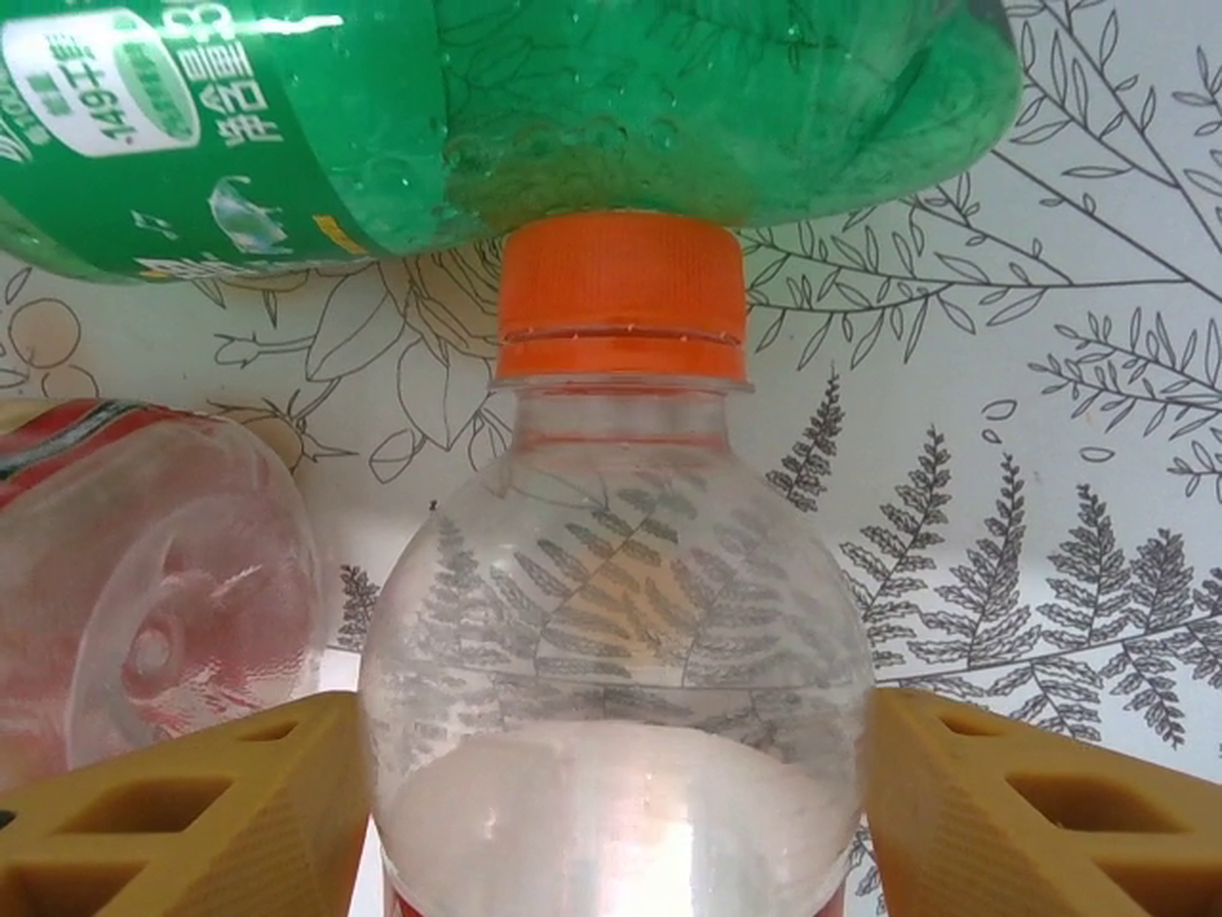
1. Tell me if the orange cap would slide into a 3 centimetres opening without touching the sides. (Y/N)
Y
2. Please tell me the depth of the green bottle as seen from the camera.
Estimated at 6.6 centimetres.
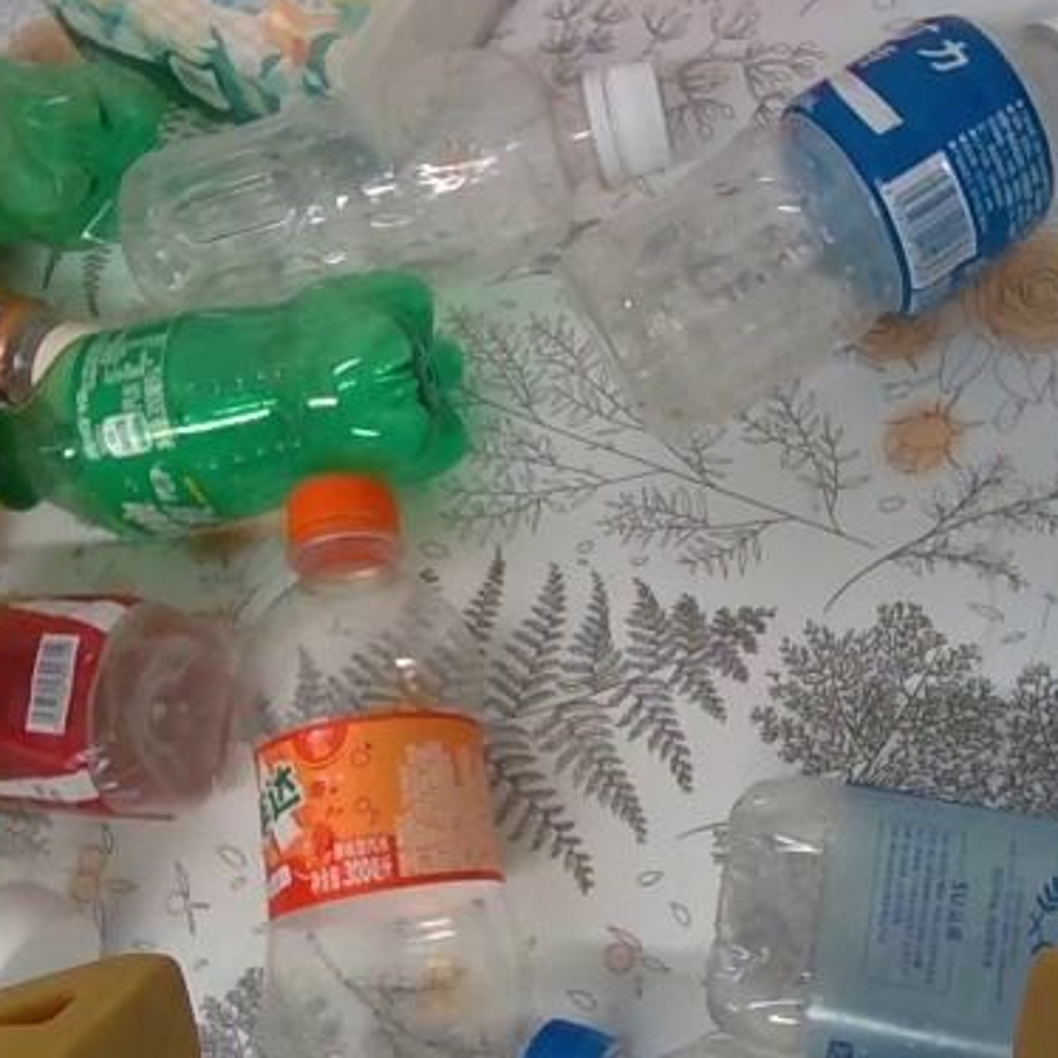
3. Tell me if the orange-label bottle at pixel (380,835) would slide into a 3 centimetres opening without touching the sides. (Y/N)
N
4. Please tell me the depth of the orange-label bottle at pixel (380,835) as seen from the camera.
Estimated at 25.2 centimetres.
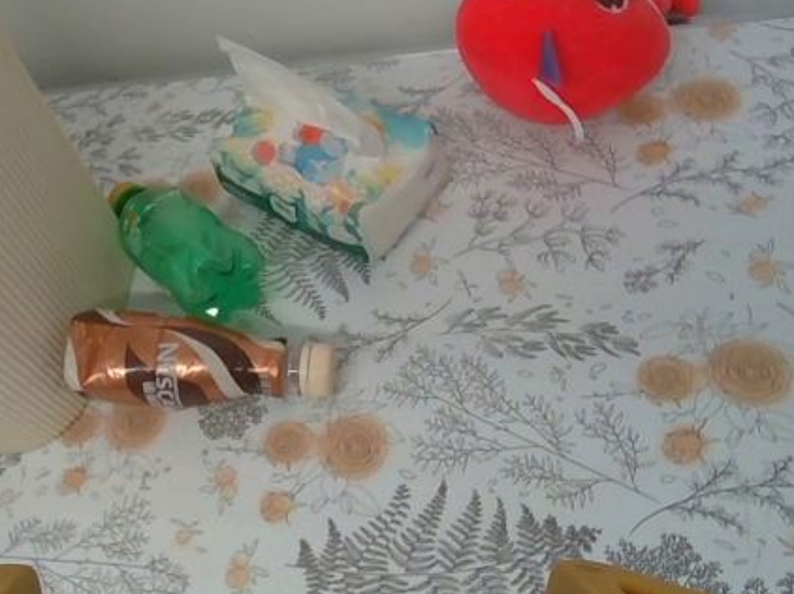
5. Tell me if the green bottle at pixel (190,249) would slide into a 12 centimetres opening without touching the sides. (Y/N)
Y
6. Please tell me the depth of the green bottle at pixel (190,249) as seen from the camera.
Estimated at 48.1 centimetres.
